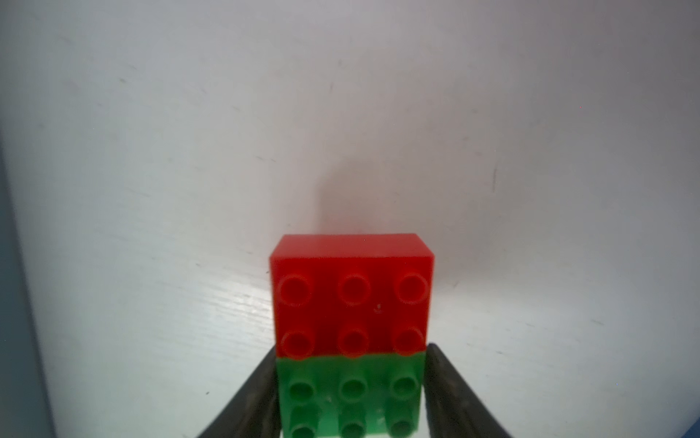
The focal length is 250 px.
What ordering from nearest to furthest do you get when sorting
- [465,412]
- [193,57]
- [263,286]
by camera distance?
[465,412]
[193,57]
[263,286]

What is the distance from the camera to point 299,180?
98mm

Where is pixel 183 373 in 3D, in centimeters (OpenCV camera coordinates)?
(-8.0, 6.9, 11.6)

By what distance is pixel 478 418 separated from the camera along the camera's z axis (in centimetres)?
6.1

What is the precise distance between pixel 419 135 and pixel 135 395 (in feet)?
0.563

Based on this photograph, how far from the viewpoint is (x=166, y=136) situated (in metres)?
0.090

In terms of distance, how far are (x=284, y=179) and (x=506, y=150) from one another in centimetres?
9.2

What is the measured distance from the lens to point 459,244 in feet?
0.364

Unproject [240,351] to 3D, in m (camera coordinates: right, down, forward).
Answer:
(-0.053, 0.059, 0.116)

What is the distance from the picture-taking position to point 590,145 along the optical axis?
0.104 metres

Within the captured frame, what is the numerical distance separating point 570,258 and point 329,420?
0.125 metres

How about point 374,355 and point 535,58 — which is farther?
point 535,58

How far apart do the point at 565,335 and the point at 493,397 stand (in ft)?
0.160

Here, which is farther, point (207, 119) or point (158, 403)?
point (158, 403)

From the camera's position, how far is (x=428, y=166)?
0.332 feet

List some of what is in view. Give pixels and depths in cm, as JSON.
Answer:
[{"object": "green brick", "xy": [350, 394], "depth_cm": 7.3}, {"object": "red brick", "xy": [352, 303], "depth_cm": 6.6}]

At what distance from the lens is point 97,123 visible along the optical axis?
8.8 cm

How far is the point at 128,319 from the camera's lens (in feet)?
0.351
